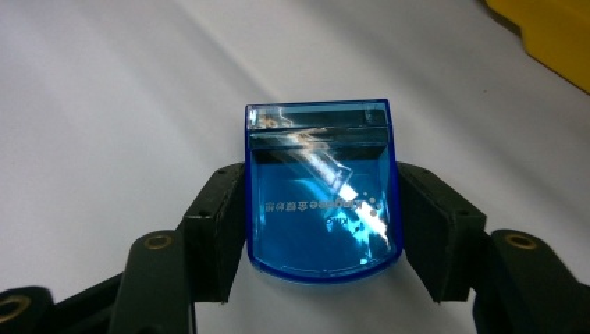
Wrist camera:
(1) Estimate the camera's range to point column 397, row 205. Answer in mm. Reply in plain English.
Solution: The estimated depth of point column 397, row 205 from the camera is 81 mm.
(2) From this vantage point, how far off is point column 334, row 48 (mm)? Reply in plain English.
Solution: The estimated depth of point column 334, row 48 from the camera is 136 mm.
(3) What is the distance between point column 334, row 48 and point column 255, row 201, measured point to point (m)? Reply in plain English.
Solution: Going straight from point column 334, row 48 to point column 255, row 201 covers 0.087 m.
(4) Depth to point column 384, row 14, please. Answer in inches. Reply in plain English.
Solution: The range from the camera to point column 384, row 14 is 5.5 in.
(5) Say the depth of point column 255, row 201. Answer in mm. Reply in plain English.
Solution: From the lens, point column 255, row 201 is about 83 mm away.
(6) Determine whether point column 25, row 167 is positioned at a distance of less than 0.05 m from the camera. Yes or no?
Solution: No
